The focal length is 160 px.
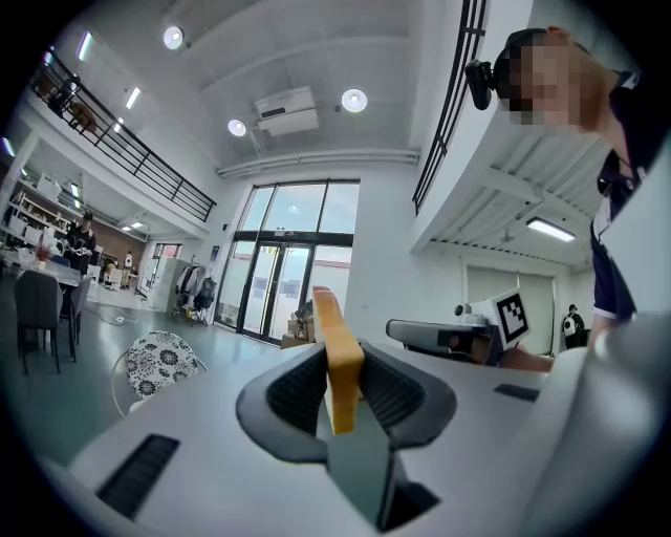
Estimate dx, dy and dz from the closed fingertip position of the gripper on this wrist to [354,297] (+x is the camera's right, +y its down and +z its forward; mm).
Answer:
(324, 515, 2882)

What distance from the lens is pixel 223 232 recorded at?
3.921 m

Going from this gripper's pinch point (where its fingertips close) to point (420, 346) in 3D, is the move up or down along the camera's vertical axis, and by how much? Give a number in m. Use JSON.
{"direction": "down", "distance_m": 0.045}

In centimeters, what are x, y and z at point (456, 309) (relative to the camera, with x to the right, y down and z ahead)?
(20.6, 7.3, 23.2)

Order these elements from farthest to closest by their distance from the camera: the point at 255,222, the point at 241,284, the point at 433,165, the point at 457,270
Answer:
the point at 255,222, the point at 241,284, the point at 457,270, the point at 433,165

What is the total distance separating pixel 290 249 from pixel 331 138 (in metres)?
3.354

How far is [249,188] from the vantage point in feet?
14.369

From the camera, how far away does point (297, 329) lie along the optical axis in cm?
248.7

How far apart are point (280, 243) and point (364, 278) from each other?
89.14 inches

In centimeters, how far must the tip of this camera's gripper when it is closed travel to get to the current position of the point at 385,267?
307.4

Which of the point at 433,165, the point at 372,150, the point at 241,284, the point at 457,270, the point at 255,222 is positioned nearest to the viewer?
the point at 433,165

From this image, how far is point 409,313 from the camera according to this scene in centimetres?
273.3

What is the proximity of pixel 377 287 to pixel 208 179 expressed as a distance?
5926 millimetres

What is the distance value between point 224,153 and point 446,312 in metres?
7.452

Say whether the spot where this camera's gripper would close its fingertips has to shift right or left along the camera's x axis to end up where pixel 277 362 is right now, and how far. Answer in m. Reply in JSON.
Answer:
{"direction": "left", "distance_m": 0.039}

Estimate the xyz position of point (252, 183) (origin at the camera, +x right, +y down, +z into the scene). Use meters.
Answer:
(-2.754, -2.739, 4.399)

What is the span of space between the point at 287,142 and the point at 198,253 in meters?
4.302

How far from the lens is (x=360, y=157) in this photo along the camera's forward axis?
3.520 meters

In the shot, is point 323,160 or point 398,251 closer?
point 398,251

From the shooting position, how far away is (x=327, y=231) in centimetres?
369.4

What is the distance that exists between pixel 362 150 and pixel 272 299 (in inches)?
166.30

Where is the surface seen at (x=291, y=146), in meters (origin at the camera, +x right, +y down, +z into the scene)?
(-1.390, -3.714, 4.047)

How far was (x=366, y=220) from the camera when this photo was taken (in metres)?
3.372

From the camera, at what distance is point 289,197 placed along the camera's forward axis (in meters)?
4.194

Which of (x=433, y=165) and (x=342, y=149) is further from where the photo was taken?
(x=342, y=149)

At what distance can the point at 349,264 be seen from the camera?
11.289 feet

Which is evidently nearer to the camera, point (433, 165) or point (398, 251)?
point (433, 165)
